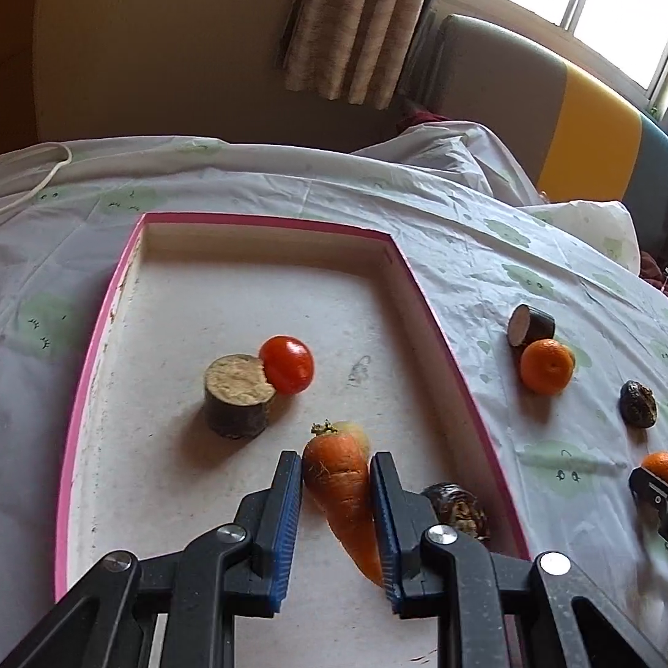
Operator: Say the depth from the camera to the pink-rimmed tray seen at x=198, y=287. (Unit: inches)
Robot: 9 inches
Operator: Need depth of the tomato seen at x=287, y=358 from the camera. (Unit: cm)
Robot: 18 centimetres
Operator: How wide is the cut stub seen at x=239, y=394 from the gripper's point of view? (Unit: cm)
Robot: 3 centimetres
